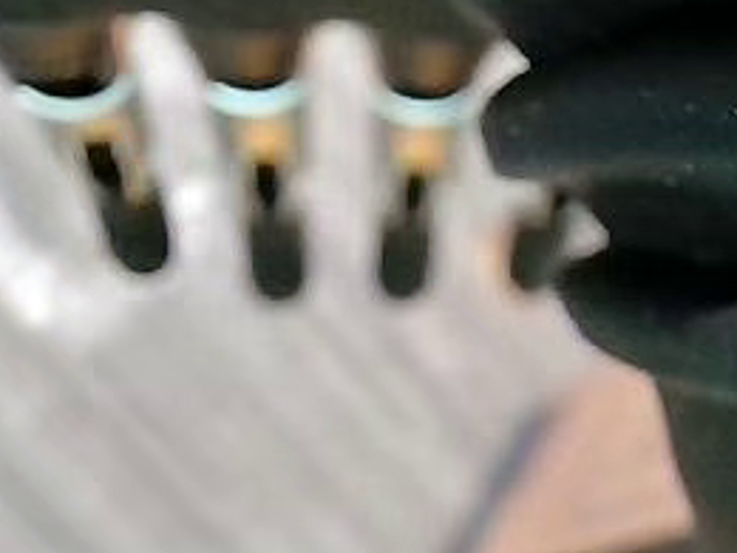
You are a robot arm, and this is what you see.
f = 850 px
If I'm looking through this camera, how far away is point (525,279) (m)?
0.146 m
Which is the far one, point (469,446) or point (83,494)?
Point (469,446)
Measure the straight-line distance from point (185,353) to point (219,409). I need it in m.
0.057 m
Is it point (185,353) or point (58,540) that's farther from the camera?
Point (185,353)
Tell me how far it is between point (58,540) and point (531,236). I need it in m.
0.531 m
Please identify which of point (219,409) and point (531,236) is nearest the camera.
Point (531,236)
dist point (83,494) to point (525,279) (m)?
0.534 m
